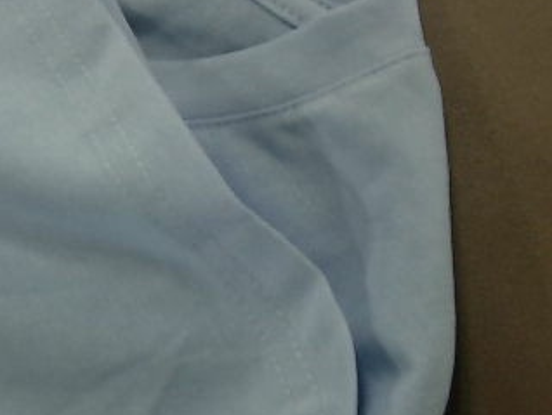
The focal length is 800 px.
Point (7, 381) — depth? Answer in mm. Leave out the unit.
184
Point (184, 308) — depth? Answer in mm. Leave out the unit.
183
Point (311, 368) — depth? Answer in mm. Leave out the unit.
173
